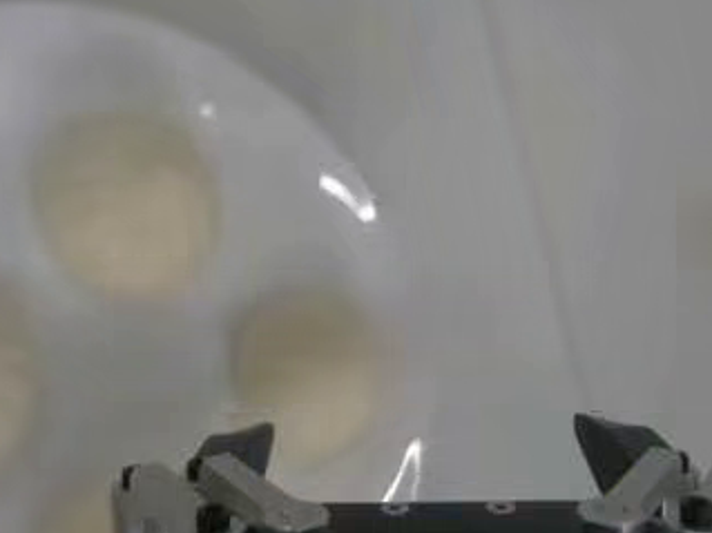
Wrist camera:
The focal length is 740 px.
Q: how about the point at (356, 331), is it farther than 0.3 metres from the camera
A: Yes
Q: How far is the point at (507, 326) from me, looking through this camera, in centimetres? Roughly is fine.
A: 49
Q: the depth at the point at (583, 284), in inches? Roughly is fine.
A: 21
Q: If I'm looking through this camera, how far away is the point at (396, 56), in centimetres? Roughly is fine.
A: 48
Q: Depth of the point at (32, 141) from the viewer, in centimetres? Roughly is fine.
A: 32
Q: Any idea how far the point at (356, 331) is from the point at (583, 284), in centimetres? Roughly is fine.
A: 22
